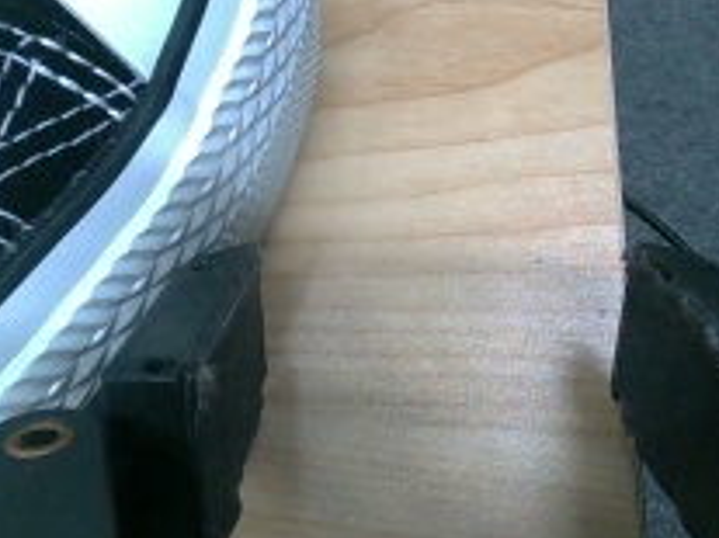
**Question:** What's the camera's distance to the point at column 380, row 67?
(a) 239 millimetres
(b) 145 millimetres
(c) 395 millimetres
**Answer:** b

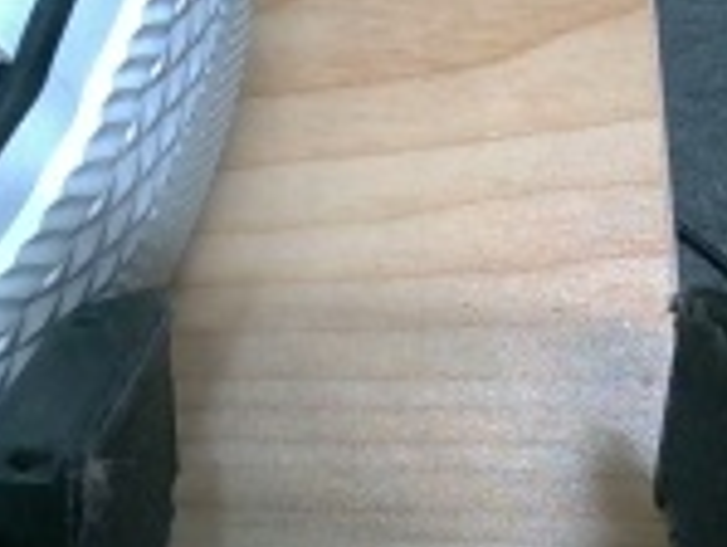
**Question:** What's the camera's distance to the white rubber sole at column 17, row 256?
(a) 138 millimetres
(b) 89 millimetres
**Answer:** b

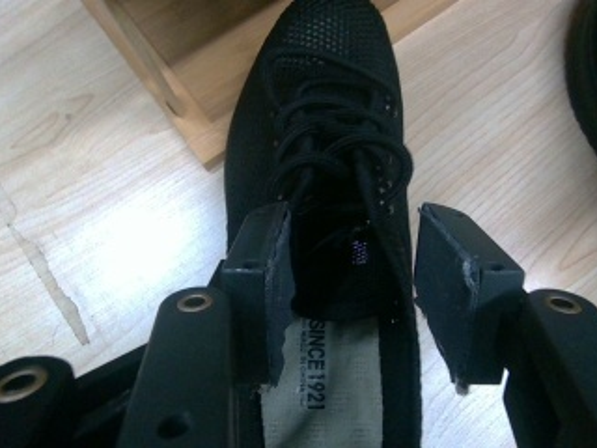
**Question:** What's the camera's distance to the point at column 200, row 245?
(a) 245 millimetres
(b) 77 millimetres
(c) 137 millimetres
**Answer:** a

